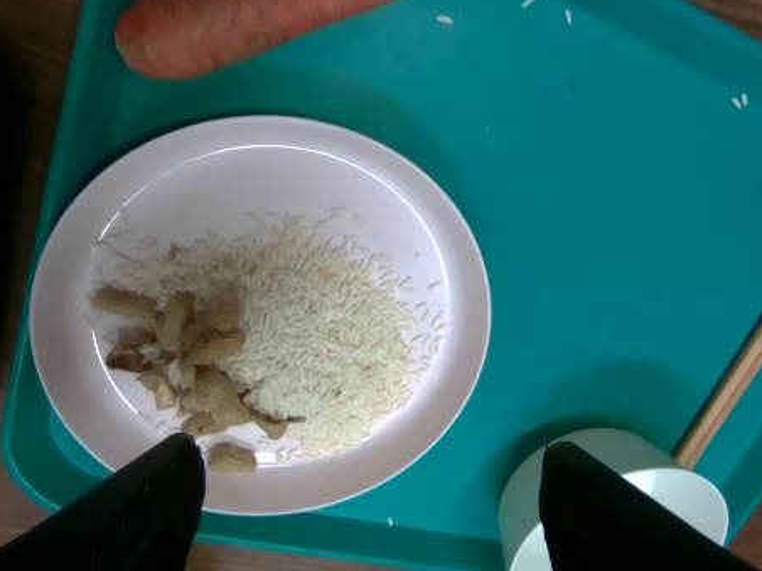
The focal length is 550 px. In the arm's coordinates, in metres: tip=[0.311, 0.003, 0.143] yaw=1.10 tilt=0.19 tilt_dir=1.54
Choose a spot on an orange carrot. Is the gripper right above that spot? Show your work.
Orange carrot: at (201, 24)
Spot straight below the gripper: (311, 226)
Gap right in the image ≈ -0.034 m
Gap up in the image ≈ 0.075 m
Image right, in the arm's axes = (cos(yaw), sin(yaw)) = (cos(1.10), sin(1.10)) = (0.454, 0.891)
Image up, in the arm's axes = (-sin(yaw), cos(yaw)) = (-0.891, 0.454)
Move = gap right × image right + gap up × image up = -0.034 × (0.454, 0.891) + 0.075 × (-0.891, 0.454) = (-0.082, 0.004) m
New position = tip + move = (0.311, 0.003) + (-0.082, 0.004) = (0.229, 0.007) m
Length of the move = √((-0.082)² + 0.004²) = 0.082 m
Lined up (within 0.02 m)? 0.082 ≥ 0.02, so no
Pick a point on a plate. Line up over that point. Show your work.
Plate: at (235, 172)
Spot straight below the gripper: (311, 226)
Gap right in the image ≈ -0.028 m
Gap up in the image ≈ 0.023 m
Image right, in the arm's axes = (cos(yaw), sin(yaw)) = (cos(1.10), sin(1.10)) = (0.454, 0.891)
Image up, in the arm's axes = (-sin(yaw), cos(yaw)) = (-0.891, 0.454)
Move = gap right × image right + gap up × image up = -0.028 × (0.454, 0.891) + 0.023 × (-0.891, 0.454) = (-0.033, -0.015) m
New position = tip + move = (0.311, 0.003) + (-0.033, -0.015) = (0.278, -0.012) m
Length of the move = √((-0.033)² + (-0.015)²) = 0.036 m
Lined up before moving (within 0.02 m)? 0.036 ≥ 0.02, so no
